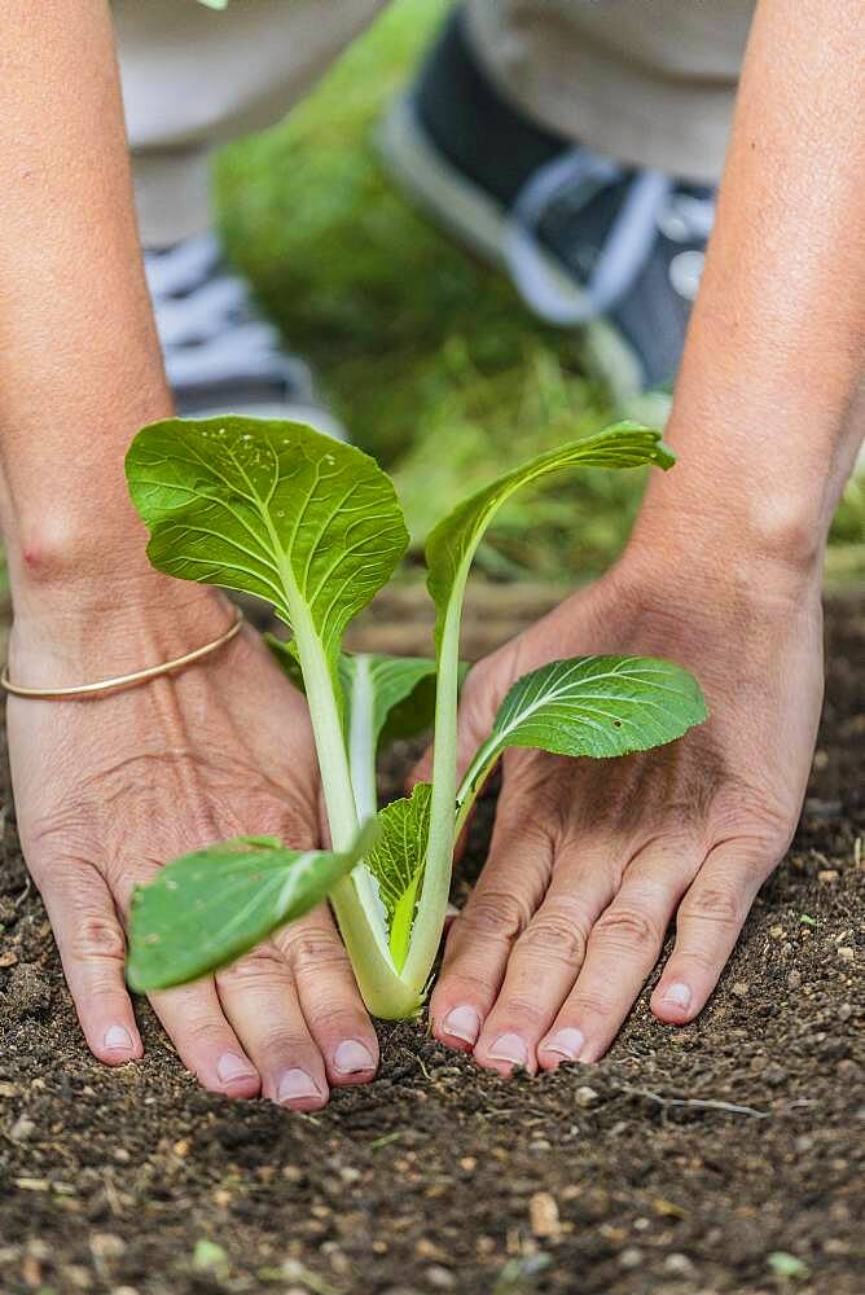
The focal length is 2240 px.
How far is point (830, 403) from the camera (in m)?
0.692
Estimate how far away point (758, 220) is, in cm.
69.3
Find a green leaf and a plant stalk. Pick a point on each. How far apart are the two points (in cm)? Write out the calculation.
Green leaf: pixel (448, 613), depth ≈ 63.0 cm
Plant stalk: pixel (343, 833), depth ≈ 63.6 cm
Gap across the image ≈ 6.9 cm
Depth gap = 63.6 − 63.0 = 0.6 cm
Distance = √(gap across the image² + depth gap²) = √(6.9² + 0.6²) = 6.9 cm
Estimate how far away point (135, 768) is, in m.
0.687
